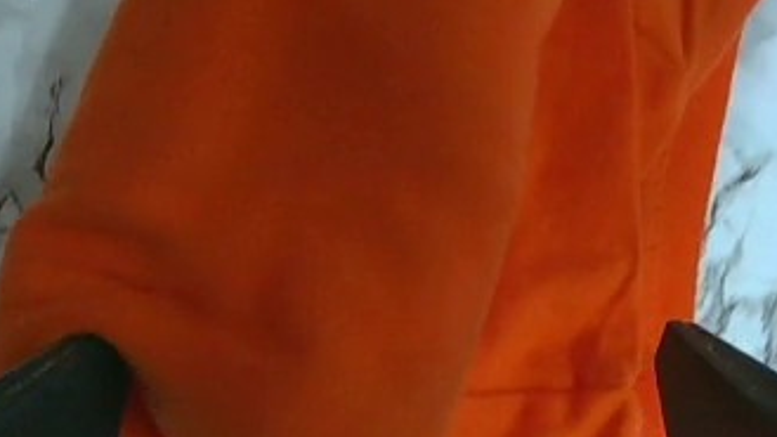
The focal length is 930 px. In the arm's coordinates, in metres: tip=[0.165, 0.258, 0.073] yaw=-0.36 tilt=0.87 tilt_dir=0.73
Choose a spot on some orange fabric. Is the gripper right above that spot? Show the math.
Orange fabric: at (376, 197)
Where the gripper would land: (389, 347)
Offset right in the picture ≈ 0.001 m
Offset up in the picture ≈ 0.024 m
Picture right, in the arm's axes = (cos(yaw), sin(yaw)) = (cos(-0.36), sin(-0.36)) = (0.936, -0.352)
Picture up, in the arm's axes = (-sin(yaw), cos(yaw)) = (0.352, 0.936)
Move = offset right × picture right + offset up × picture up = 0.001 × (0.936, -0.352) + 0.024 × (0.352, 0.936) = (0.009, 0.022) m
Target = tip + move = (0.165, 0.258) + (0.009, 0.022) = (0.174, 0.280) m
Length of the move = √(0.009² + 0.022²) = 0.024 m
Lined up (within 0.02 m)? 0.024 ≥ 0.02, so no
